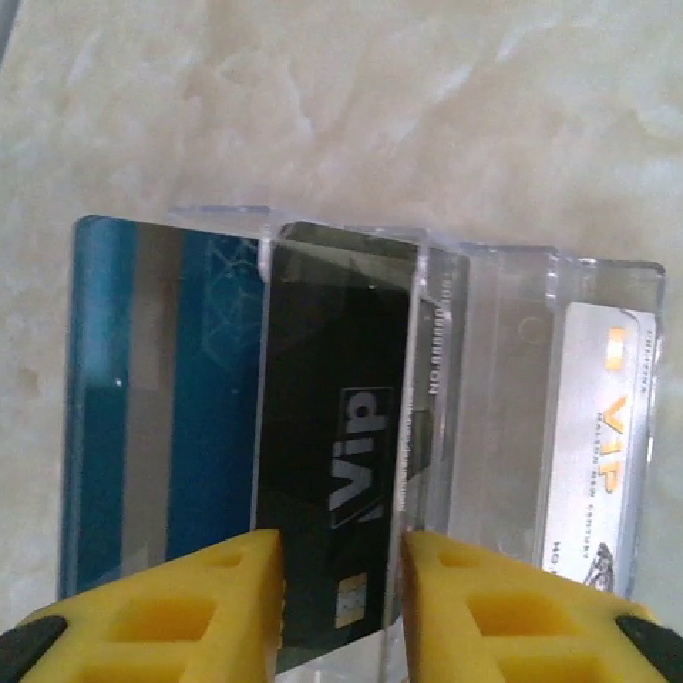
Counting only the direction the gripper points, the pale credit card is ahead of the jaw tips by 5 centimetres.
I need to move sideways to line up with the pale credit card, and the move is 7 centimetres right.
